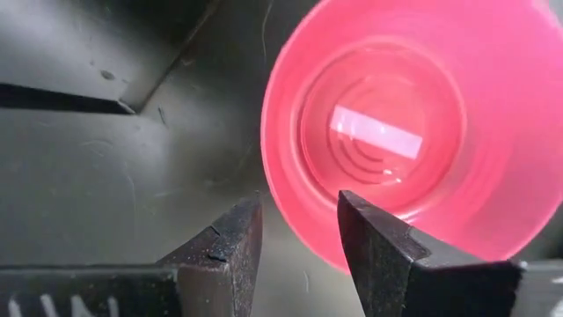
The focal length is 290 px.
Viewed through the wrist-mounted camera, the red bowl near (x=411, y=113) is displaced vertically from the gripper's boresight by 25 mm up.
Relative to my fingers, the red bowl is on my right.
The forward distance from the fingertips along the gripper's pointing direction to the red bowl is 58 mm.
